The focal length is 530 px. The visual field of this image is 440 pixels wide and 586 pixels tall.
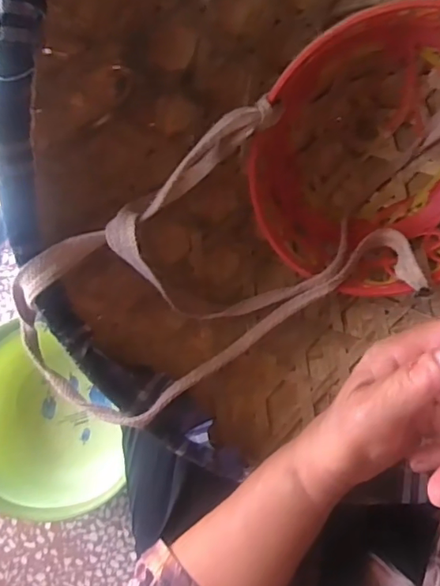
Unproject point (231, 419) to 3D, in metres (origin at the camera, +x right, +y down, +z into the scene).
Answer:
(0.008, 0.087, 0.361)

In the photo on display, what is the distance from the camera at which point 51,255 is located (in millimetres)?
284

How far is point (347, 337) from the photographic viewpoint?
393 mm

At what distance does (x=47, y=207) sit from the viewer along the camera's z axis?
283mm

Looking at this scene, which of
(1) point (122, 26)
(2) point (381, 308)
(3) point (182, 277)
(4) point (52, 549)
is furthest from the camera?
(4) point (52, 549)

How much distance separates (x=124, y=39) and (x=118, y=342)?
0.17 m

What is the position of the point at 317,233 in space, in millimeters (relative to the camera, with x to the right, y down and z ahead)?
(72, -42, 385)

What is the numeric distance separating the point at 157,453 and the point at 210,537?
70mm

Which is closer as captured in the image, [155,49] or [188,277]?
[155,49]

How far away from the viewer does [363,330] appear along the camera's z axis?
1.294ft

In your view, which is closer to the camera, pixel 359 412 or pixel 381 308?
pixel 359 412

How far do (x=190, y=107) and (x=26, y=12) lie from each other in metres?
0.11

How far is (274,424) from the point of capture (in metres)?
0.37

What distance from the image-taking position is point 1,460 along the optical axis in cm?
77.4

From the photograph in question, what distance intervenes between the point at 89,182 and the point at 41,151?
33mm

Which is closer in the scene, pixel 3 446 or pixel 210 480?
pixel 210 480

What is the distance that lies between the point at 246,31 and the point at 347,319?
0.21 metres

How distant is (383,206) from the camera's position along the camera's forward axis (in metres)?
0.41

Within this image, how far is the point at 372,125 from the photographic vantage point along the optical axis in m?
0.41

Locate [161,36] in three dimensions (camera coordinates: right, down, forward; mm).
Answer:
(-29, -131, 279)

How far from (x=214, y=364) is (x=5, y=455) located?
56.3cm

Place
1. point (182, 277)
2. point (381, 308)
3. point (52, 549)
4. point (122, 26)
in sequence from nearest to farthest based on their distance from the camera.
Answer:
point (122, 26) < point (182, 277) < point (381, 308) < point (52, 549)

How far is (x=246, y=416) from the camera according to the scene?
1.201 ft
